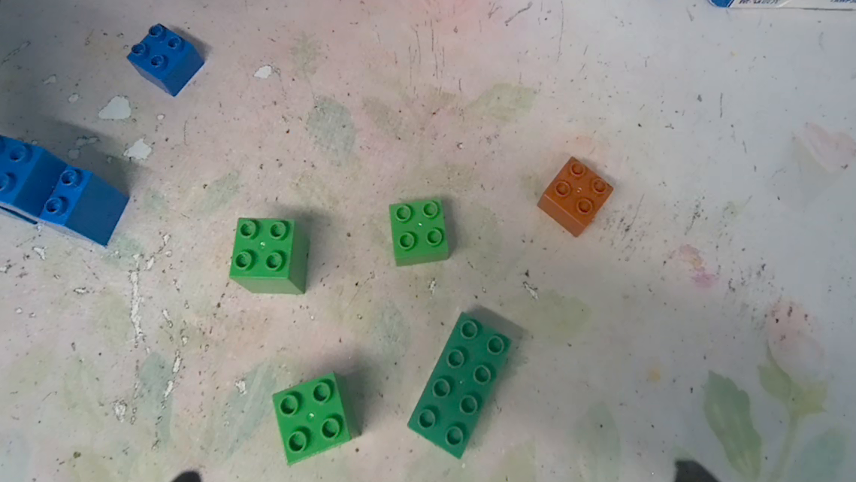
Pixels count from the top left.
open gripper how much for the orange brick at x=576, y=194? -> 3.1 cm.
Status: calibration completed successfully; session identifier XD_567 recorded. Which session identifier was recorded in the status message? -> The recorded session identifier is XD_567.
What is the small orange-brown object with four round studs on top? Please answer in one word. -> Brick
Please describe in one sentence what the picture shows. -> The picture shows blue, green and orange-brown toy building bricks scattered across a worn, pale surface with a faded floral pattern.
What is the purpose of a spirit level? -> A spirit level is used to check whether a surface is perfectly horizontal or vertical.
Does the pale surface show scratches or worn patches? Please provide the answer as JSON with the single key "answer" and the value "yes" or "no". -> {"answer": "yes"}
